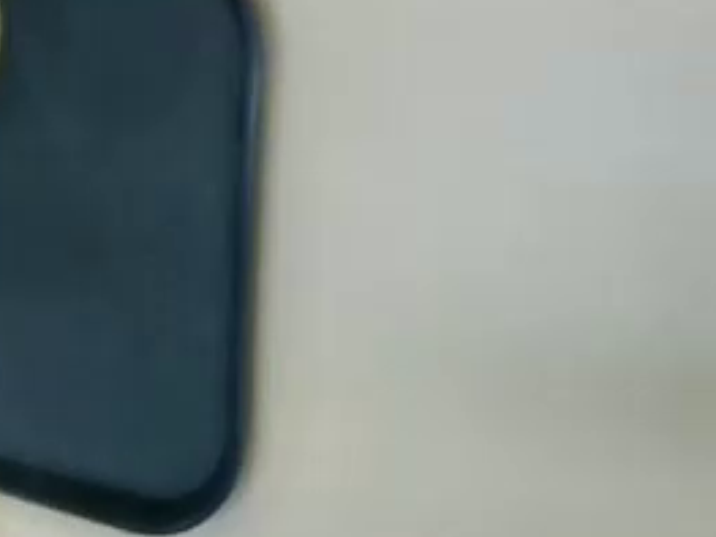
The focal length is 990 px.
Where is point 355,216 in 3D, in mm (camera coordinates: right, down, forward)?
(-1, -20, 380)

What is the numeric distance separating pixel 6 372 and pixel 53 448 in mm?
43

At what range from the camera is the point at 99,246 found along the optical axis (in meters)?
0.42

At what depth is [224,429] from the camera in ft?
1.35

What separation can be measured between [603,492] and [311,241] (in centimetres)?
14.9

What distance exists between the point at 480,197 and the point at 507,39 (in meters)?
0.06

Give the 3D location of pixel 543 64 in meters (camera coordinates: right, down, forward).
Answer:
(0.064, -0.073, 0.343)

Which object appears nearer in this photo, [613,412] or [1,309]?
[613,412]

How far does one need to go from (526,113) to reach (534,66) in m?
0.02

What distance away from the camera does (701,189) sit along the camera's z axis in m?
0.33

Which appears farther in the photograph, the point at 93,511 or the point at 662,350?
the point at 93,511

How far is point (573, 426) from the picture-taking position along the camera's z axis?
0.36m

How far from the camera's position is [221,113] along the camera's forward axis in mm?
388

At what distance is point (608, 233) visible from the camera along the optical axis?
0.34 m

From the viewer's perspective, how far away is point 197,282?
40.6 cm

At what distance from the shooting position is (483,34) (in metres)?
0.35

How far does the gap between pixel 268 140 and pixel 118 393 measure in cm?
13.4

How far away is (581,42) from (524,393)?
0.13m

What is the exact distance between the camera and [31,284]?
1.455ft

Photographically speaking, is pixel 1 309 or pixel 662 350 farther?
pixel 1 309

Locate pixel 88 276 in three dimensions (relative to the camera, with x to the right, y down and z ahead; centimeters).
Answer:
(-12.0, 0.2, 42.9)
